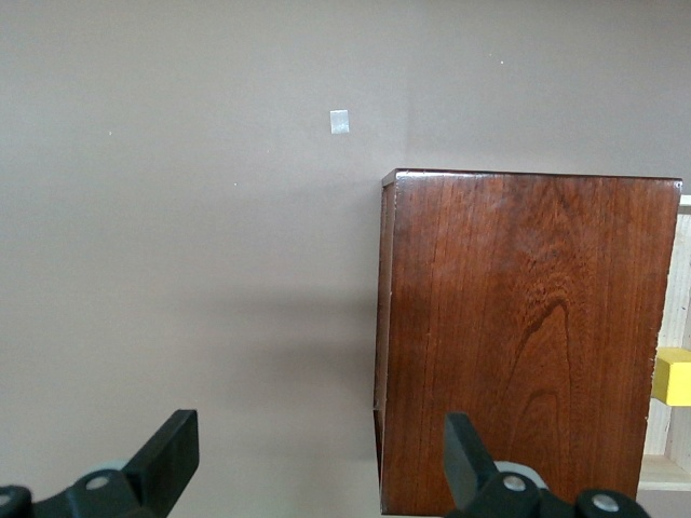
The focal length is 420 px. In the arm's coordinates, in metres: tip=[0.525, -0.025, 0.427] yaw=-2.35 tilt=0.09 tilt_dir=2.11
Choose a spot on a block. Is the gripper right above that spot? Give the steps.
Block: pixel (673, 362)
Spot straight below the gripper: (348, 254)
Gap right in the picture ~ 0.346 m
Gap up in the picture ~ -0.097 m
Picture right, in the arm's axes = (cos(yaw), sin(yaw)) = (cos(-2.35), sin(-2.35)) = (-0.703, -0.711)
Picture up, in the arm's axes = (-sin(yaw), cos(yaw)) = (0.711, -0.703)
Move = gap right * picture right + gap up * picture up = 0.346 * (-0.703, -0.711) + (-0.097) * (0.711, -0.703) = (-0.312, -0.178) m
Goal = tip + move = (0.525, -0.025) + (-0.312, -0.178) = (0.213, -0.203) m
Length of the move = sqrt((-0.312)**2 + (-0.178)**2) = 0.359 m
Lined up (within 0.02 m)? 0.359 >= 0.02, so no
